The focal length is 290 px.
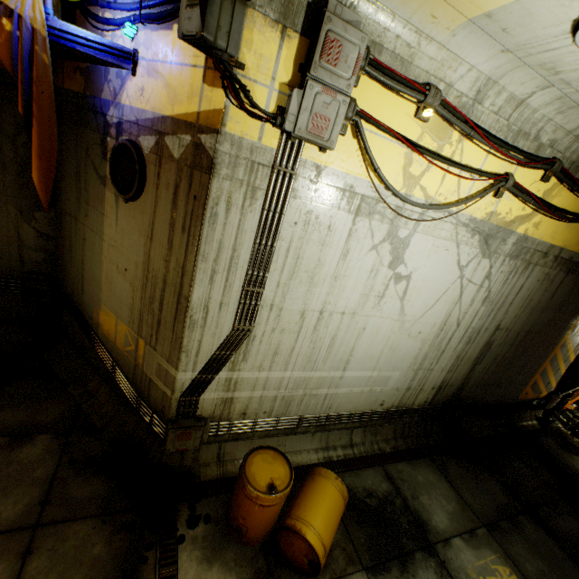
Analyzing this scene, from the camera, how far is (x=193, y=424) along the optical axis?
4680mm

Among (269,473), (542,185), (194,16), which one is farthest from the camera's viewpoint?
(542,185)

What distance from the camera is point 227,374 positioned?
4656 millimetres

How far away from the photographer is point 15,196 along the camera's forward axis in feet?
18.0

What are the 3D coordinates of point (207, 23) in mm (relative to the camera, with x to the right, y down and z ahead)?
(-728, -2361, 2574)

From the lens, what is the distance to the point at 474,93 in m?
3.90

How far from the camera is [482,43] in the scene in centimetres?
336

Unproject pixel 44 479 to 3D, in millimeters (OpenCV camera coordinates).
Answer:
(-3711, 2874, 4391)

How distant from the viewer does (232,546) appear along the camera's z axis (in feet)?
14.1

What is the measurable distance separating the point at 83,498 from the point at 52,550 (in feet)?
2.07

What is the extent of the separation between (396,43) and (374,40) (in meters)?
0.30

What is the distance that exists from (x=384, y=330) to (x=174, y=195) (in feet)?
13.8

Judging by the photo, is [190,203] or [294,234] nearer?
[190,203]

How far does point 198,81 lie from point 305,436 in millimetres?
6240

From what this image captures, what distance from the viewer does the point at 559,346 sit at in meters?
8.20

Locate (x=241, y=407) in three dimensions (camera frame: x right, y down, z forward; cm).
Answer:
(-85, 208, 509)

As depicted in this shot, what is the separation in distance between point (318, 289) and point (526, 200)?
13.3 feet

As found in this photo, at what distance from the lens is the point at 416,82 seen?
353 cm

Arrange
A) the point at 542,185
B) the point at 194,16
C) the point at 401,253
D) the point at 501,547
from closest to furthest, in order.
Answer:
the point at 194,16 < the point at 401,253 < the point at 542,185 < the point at 501,547

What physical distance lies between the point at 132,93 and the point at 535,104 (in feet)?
18.5

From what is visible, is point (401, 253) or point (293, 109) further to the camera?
point (401, 253)

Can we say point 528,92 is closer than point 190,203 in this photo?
No

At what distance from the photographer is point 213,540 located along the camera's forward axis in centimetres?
429
